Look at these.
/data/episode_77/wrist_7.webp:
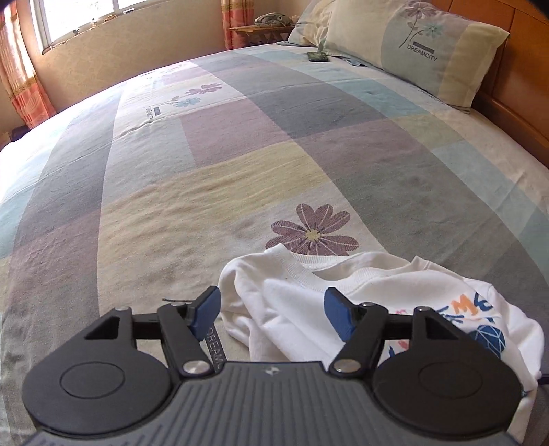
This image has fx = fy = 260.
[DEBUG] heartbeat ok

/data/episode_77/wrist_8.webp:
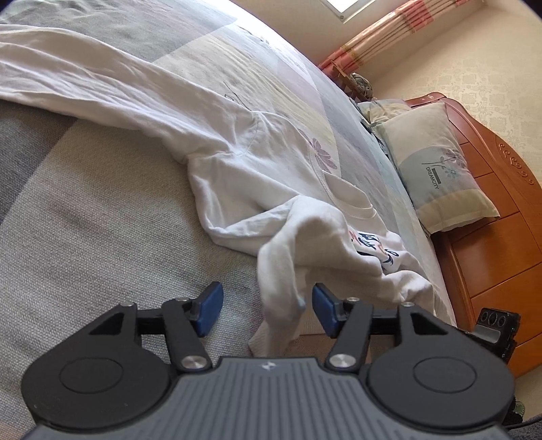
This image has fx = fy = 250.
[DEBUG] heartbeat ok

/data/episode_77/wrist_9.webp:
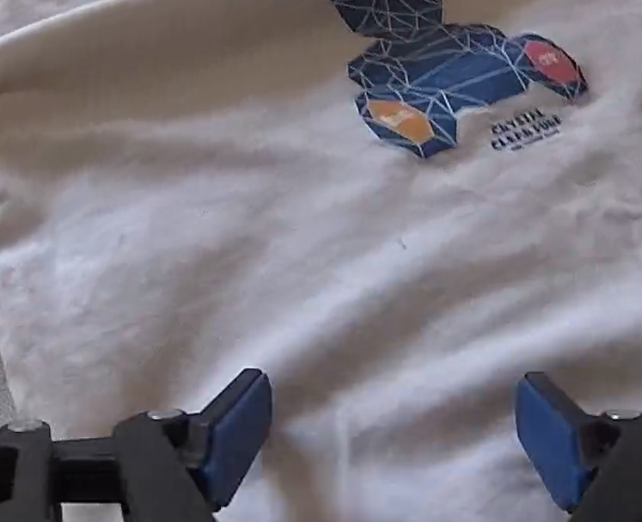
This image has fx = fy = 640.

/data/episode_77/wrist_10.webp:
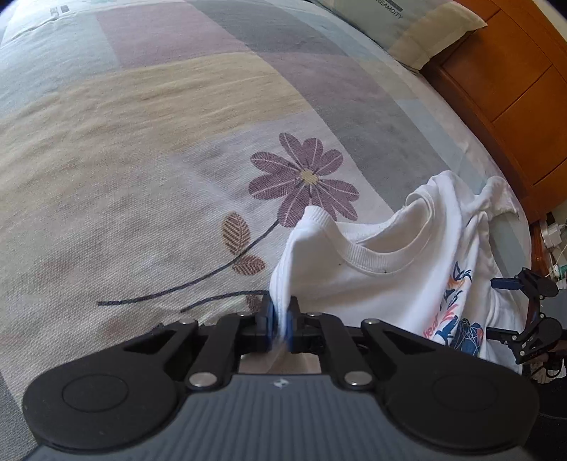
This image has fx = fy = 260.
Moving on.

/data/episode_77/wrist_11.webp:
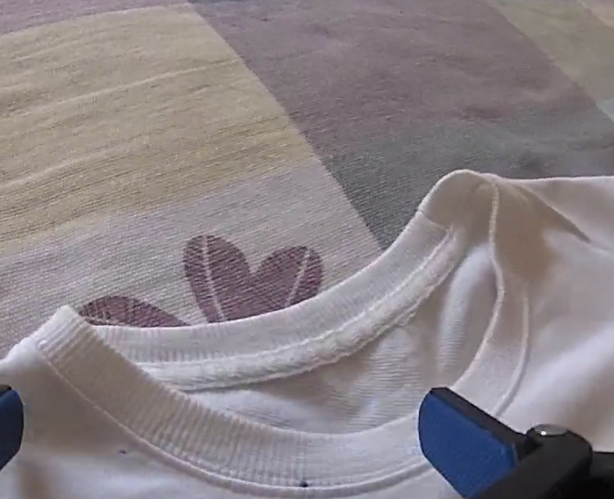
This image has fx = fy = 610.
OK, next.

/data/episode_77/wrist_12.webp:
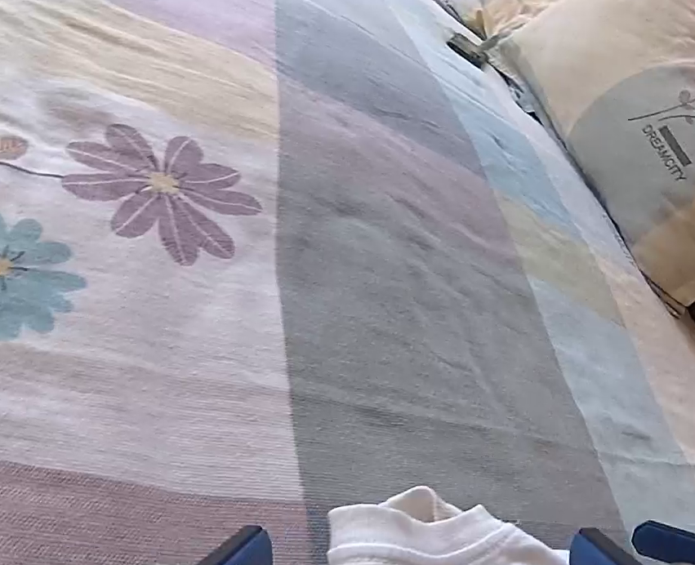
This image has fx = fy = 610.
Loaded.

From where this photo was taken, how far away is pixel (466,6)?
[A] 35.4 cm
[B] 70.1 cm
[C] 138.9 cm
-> C
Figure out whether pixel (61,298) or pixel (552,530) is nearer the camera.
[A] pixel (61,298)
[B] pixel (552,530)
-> A
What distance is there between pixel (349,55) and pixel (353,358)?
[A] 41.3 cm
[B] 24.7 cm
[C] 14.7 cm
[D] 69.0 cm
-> A
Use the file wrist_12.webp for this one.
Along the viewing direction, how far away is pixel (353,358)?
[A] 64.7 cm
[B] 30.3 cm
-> B
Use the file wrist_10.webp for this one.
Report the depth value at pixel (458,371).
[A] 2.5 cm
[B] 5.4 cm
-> B
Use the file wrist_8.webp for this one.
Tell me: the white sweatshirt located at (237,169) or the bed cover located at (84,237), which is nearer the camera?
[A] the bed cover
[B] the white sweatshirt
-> A
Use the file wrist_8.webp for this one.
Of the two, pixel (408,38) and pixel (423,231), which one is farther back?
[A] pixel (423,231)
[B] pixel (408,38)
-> B
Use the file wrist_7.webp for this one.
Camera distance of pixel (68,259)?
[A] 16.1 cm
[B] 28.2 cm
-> B
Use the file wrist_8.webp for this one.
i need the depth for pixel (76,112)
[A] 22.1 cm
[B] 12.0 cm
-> B
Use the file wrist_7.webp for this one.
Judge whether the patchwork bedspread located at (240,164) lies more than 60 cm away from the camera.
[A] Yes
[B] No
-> B
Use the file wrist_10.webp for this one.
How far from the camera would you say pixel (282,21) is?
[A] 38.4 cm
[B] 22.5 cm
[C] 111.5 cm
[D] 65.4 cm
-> A
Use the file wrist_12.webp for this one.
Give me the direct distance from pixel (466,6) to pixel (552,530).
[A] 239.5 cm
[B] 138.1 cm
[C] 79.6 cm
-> B
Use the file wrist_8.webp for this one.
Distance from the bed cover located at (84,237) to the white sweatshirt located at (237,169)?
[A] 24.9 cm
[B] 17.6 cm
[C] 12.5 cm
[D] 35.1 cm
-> C
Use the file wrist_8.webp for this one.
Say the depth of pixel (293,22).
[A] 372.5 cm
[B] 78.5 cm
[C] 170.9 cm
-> C
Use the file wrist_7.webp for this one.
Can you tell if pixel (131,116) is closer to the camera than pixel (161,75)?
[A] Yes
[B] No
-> A
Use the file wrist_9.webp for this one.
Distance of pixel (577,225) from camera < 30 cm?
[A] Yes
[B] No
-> A
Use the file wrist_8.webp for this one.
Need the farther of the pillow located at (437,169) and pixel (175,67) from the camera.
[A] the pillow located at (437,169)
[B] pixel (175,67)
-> A
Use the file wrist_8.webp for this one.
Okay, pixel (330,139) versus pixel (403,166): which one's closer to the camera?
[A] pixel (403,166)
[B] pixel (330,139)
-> B
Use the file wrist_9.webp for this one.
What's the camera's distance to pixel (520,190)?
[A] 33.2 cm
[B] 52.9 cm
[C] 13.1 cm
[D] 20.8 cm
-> D
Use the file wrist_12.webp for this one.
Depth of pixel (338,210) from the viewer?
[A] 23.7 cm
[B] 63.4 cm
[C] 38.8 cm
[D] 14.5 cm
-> C
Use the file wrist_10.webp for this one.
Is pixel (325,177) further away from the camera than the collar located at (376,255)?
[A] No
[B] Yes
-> B
